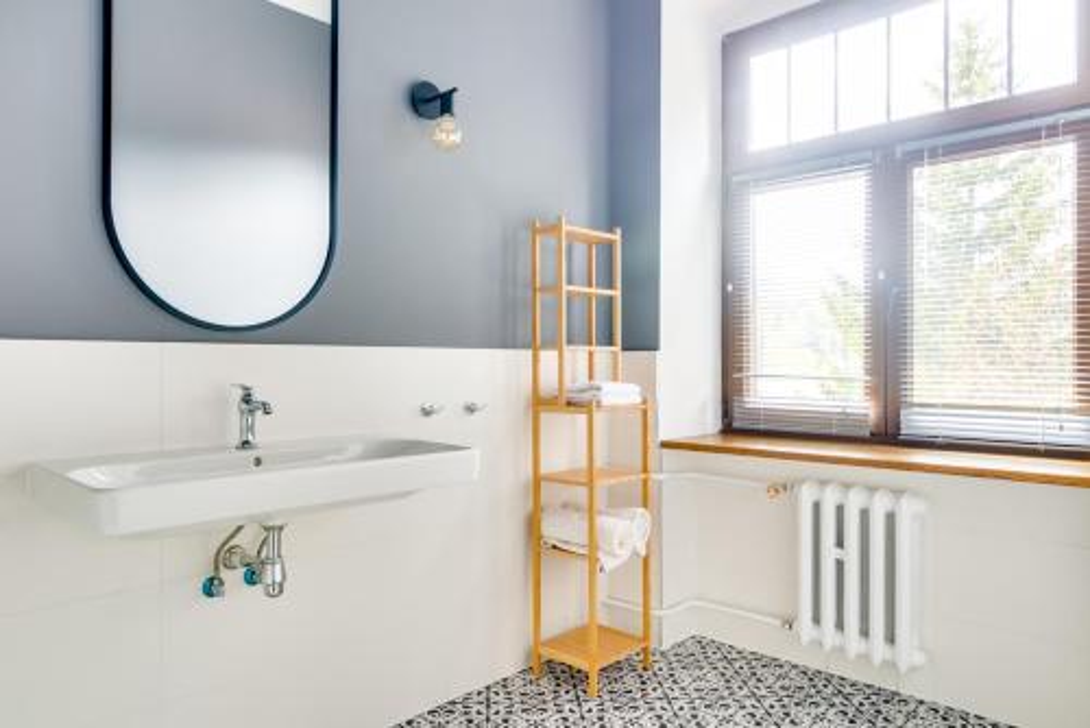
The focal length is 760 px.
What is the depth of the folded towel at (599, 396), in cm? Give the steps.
Endpoints: (565, 396), (643, 396)
True span: about 25.6 cm
Span in pixels = 643 - 565 = 78 px
Depth = focal length * true span / span in pixels = 760 * 25.6 / 78 = 249.4 cm
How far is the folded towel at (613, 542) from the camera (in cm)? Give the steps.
Endpoints: (542, 534), (649, 539)
True span: about 35.0 cm
Span in pixels = sqrt((649 - 542)^2 + (539 - 534)^2) = 107 px
Depth = focal length * true span / span in pixels = 760 * 35.0 / 107 = 248.6 cm
